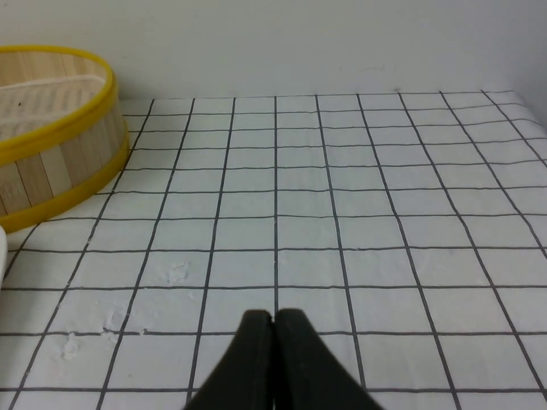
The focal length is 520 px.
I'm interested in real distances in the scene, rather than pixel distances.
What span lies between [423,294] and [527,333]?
0.06 m

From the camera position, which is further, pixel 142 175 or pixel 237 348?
pixel 142 175

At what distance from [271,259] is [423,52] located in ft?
1.09

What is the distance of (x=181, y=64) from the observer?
1.890 feet

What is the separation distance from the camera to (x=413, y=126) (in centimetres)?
51.1

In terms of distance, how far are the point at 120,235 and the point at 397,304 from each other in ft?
0.68

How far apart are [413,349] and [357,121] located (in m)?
0.29

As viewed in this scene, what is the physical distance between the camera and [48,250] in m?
0.37

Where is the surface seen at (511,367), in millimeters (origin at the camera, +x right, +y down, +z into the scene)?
(124, 85, 275)

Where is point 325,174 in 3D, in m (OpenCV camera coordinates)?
(0.044, -0.026, 0.445)

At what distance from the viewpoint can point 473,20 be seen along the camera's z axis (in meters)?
0.55

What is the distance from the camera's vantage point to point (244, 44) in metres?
0.56

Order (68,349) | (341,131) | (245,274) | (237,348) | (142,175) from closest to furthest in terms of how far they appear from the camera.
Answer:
1. (237,348)
2. (68,349)
3. (245,274)
4. (142,175)
5. (341,131)

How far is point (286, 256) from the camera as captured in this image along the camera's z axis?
35.7cm

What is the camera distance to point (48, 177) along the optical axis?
0.40m

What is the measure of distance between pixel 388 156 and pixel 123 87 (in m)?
0.32

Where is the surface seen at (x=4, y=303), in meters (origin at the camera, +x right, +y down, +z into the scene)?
(-0.173, 0.063, 0.328)

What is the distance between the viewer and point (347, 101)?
22.38 inches

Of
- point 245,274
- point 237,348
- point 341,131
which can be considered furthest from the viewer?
point 341,131

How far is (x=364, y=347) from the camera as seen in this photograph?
0.29 metres

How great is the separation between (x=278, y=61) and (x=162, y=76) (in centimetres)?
13.2

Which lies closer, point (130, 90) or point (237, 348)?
point (237, 348)

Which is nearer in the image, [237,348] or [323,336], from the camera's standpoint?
[237,348]
